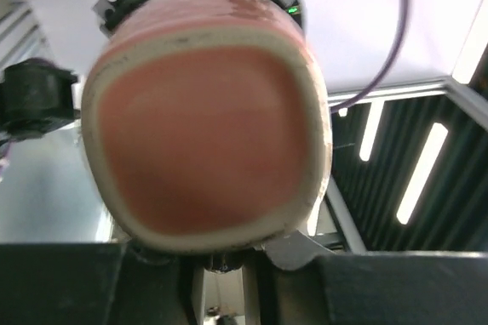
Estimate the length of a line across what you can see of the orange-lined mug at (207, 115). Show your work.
Actual size ≈ 5.3 cm
Edge pixels: (83, 133), (326, 99)
Size in the image = √((326 − 83)² + (133 − 99)²) = 245 px
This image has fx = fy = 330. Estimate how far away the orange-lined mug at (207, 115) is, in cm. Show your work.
Distance from the camera = focal length × actual size ÷ size in the image = 330 × 5.3 ÷ 245 = 7.1 cm
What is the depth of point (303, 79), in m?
0.068
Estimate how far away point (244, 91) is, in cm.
6.9
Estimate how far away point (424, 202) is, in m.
2.928
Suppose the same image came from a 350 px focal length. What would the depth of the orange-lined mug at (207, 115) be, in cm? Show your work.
Distance from the camera = focal length × actual size ÷ size in the image = 350 × 5.3 ÷ 245 = 7.6 cm
